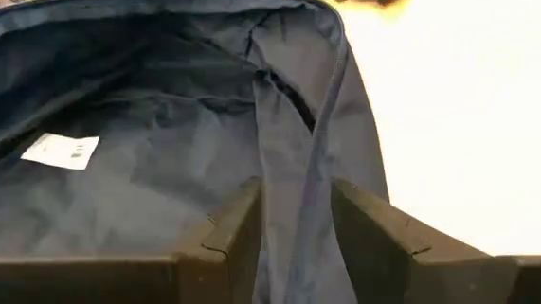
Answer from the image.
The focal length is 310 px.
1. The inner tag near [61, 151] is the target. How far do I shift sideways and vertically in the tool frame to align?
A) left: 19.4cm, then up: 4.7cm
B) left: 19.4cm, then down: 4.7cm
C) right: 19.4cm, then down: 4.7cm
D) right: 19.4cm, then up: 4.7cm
B
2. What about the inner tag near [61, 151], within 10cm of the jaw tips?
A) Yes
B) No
B
